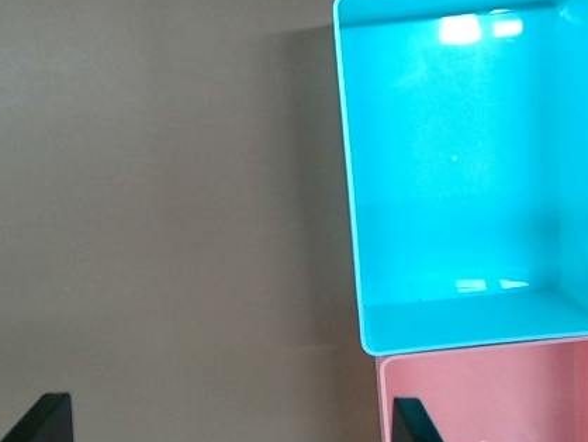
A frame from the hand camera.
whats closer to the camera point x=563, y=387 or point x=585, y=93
point x=585, y=93
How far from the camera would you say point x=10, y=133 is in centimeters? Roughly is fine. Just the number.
56
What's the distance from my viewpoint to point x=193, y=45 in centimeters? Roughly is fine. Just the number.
55
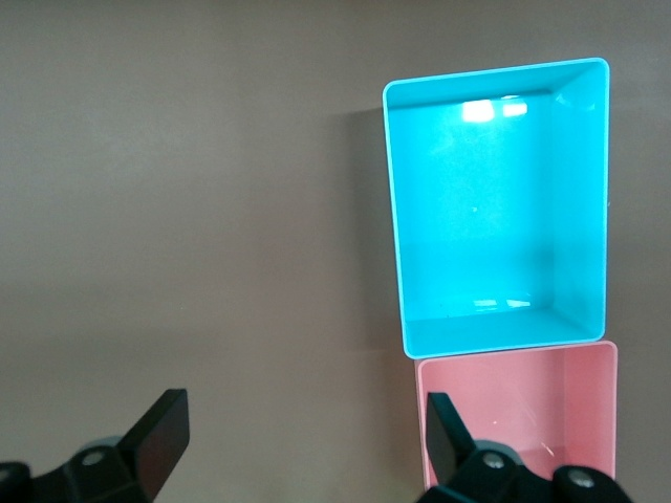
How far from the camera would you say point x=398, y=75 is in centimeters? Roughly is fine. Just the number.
53
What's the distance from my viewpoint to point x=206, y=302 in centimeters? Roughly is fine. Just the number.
59
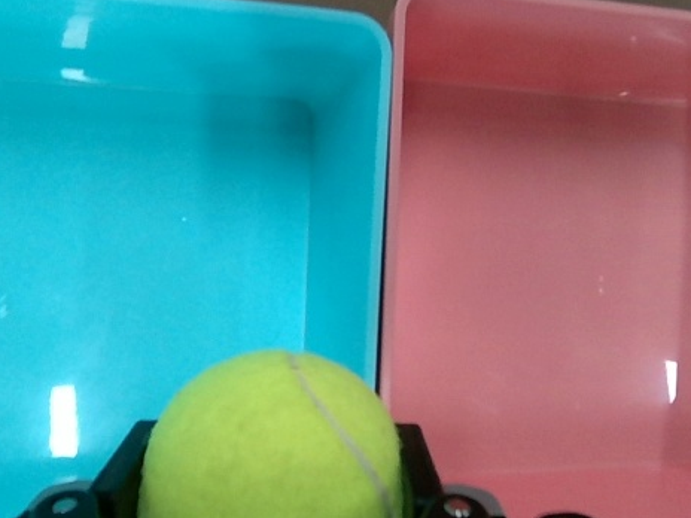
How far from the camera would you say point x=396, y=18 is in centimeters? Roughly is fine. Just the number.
21
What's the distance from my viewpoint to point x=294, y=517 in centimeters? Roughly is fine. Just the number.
12
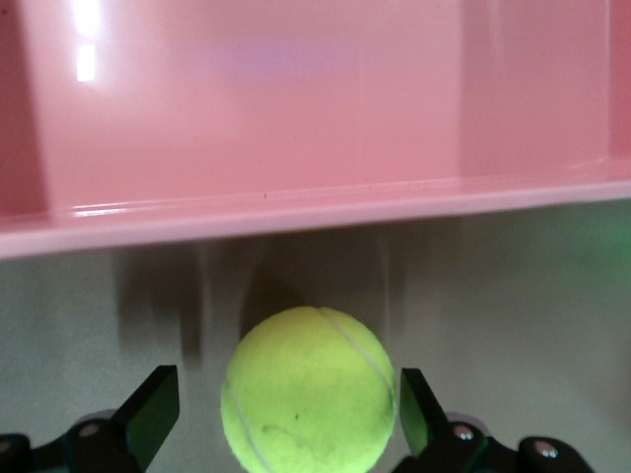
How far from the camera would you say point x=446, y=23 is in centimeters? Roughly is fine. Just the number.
19
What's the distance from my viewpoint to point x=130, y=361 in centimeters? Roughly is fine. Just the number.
16
